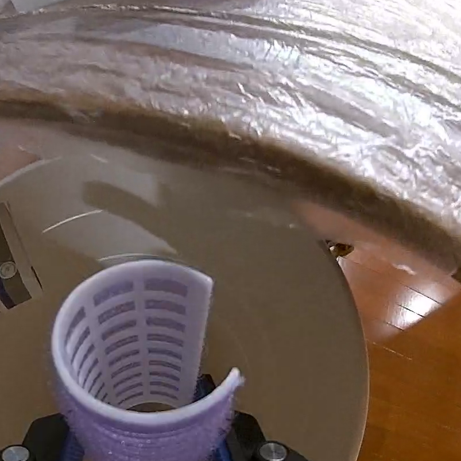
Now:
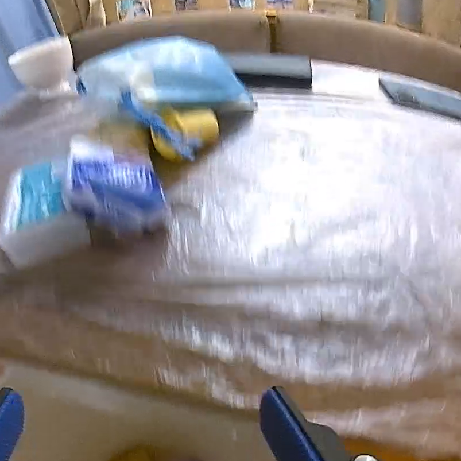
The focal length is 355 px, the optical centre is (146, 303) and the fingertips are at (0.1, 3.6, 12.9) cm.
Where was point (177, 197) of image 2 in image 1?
out of view
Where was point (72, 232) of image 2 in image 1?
out of view
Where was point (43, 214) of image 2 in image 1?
out of view
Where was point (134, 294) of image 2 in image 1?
[197, 21]
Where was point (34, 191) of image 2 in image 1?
out of view
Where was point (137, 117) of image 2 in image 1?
out of view
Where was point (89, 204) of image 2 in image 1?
out of view
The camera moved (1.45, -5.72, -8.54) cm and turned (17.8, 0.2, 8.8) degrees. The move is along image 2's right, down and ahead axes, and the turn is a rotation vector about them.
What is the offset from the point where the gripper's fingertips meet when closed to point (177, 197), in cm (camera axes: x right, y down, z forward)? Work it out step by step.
Match in image 1: out of view, so can't triangulate
Estimated depth ~ 23.5 cm
Right of the camera ~ 2.2 cm
Down from the camera ~ -7.3 cm
Offset = (right, down, depth) - fingertips = (2.2, -7.3, 23.5) - (0.1, 3.6, 12.9) = (2.1, -10.9, 10.6) cm
Is that point where the fingertips would close? no
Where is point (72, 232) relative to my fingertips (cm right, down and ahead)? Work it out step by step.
Match in image 1: out of view, so can't triangulate
Estimated depth ~ 21.9 cm
Right of the camera ~ -4.7 cm
Down from the camera ~ -4.5 cm
Offset = (right, down, depth) - fingertips = (-4.7, -4.5, 21.9) - (0.1, 3.6, 12.9) = (-4.8, -8.1, 9.0) cm
Is that point where the fingertips would close? no
